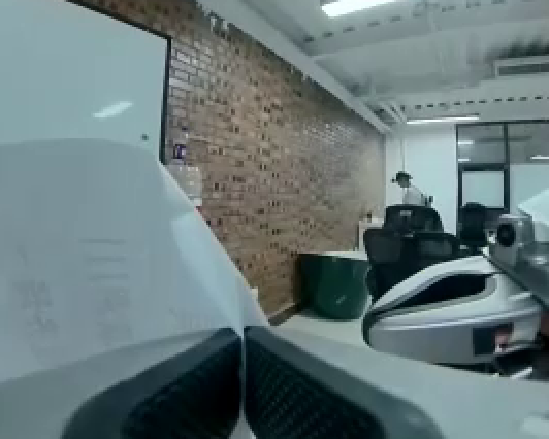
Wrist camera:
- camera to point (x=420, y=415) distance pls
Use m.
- Close to 0.057 metres.
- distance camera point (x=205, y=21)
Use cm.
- That's 185.1 centimetres.
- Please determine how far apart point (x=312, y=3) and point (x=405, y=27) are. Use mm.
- roughly 1019 millimetres
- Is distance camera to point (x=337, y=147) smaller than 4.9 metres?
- Yes.
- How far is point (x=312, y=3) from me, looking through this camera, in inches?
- It's roughly 97.5 inches from the lens.
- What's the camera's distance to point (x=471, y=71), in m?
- The camera is 3.561 metres from point (x=471, y=71).
